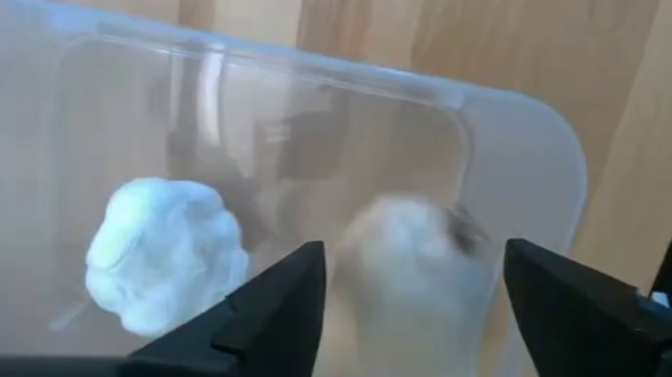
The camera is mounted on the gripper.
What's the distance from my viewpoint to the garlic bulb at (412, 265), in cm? 20.4 cm
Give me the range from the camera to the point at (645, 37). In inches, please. 6.7 in
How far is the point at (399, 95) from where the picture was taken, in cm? 18.2 cm
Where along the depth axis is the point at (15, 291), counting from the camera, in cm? 22.1 cm
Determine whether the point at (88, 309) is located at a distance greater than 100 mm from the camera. Yes
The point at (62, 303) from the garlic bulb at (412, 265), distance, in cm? 16.7 cm
